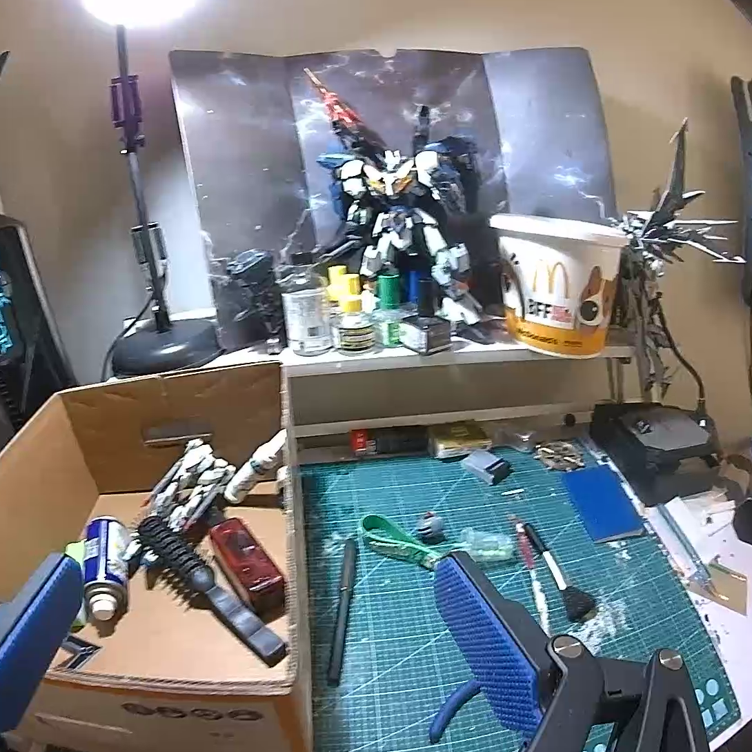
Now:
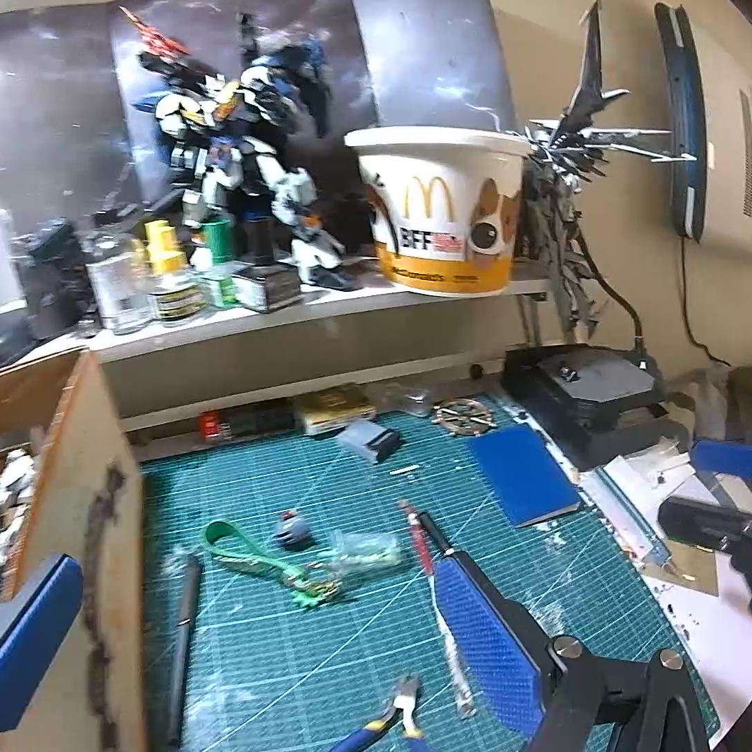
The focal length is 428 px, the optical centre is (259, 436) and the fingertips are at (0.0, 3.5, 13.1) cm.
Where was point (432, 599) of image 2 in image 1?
[532, 587]
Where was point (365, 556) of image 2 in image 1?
[485, 551]
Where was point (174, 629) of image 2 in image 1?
[335, 595]
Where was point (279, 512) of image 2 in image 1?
[418, 514]
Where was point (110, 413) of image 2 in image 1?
[290, 419]
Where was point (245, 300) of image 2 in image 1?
[408, 342]
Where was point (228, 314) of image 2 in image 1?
[394, 351]
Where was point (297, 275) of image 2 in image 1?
[449, 327]
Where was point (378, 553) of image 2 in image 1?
[494, 549]
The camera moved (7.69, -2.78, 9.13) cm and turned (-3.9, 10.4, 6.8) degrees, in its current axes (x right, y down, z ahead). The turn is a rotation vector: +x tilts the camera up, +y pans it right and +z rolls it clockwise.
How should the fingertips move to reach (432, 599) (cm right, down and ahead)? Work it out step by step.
In image 1: (532, 587)
Lens distortion: too large to triangulate
Estimated depth ~ 26.7 cm
Right of the camera ~ 12.1 cm
Down from the camera ~ 11.4 cm
From the fingertips = (right, down, depth) - fingertips = (12.1, 11.4, 26.7) - (0.0, 3.5, 13.1) = (12.1, 7.9, 13.6) cm
Between the fingers? no
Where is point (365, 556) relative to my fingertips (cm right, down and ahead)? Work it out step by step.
In image 1: (485, 551)
Lens distortion: too large to triangulate
Estimated depth ~ 29.0 cm
Right of the camera ~ 7.6 cm
Down from the camera ~ 8.5 cm
From the fingertips = (right, down, depth) - fingertips = (7.6, 8.5, 29.0) - (0.0, 3.5, 13.1) = (7.6, 5.0, 15.9) cm
Between the fingers? no
